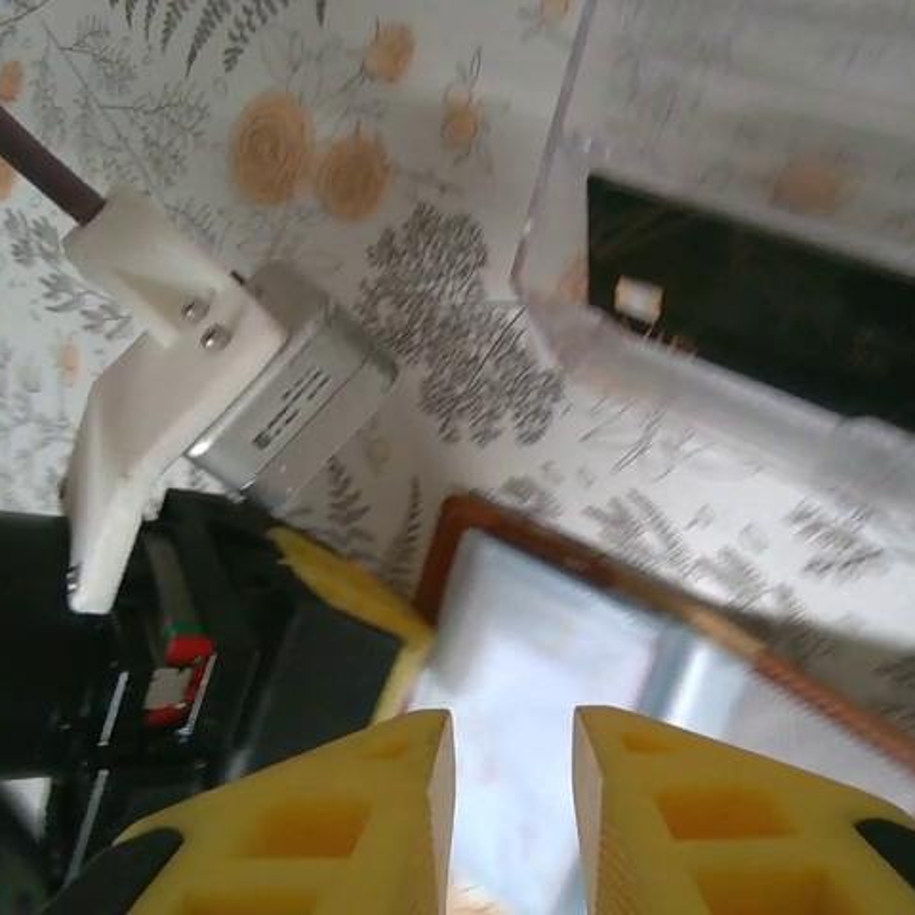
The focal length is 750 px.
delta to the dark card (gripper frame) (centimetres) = right by 6.6; up by 3.3; forward by 6.6
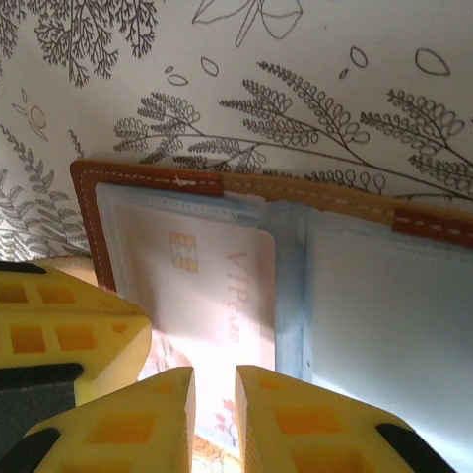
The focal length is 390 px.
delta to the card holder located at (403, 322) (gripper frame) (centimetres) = right by 4.1; up by 1.9; back by 0.2
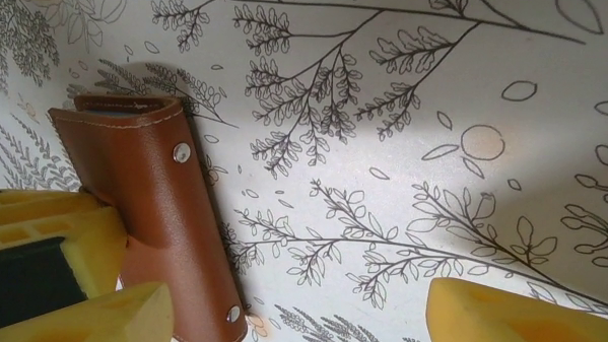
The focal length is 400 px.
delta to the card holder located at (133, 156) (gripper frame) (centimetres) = left by 5.4; up by 1.4; forward by 4.6
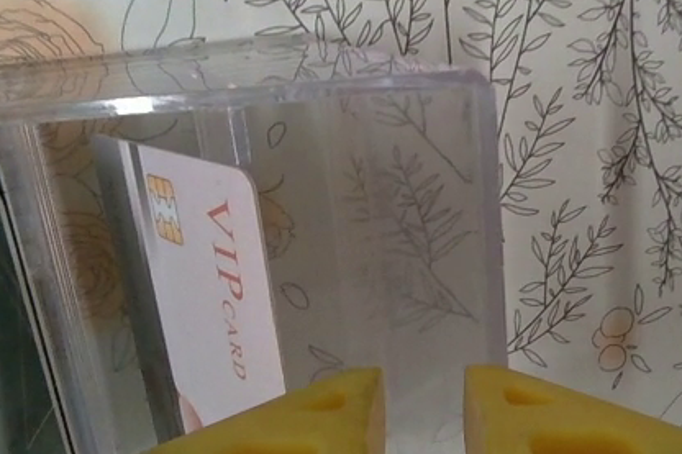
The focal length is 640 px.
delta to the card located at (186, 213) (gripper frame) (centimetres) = left by 3.8; up by 2.0; forward by 1.9
